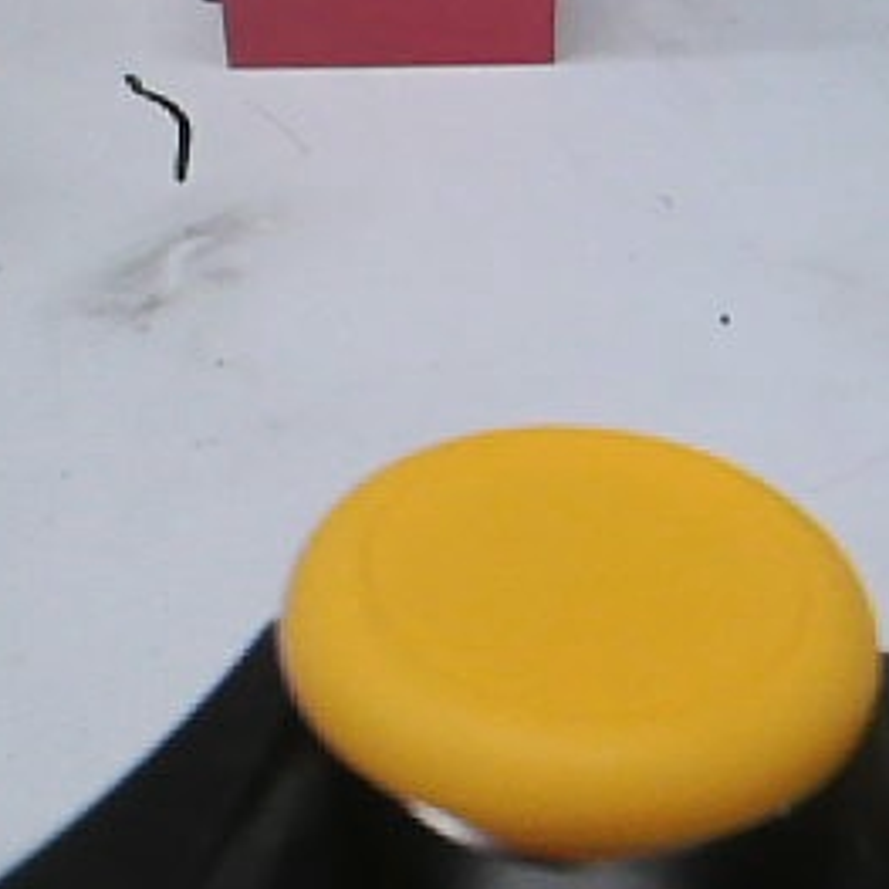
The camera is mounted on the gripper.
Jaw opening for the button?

about 1.5 inches

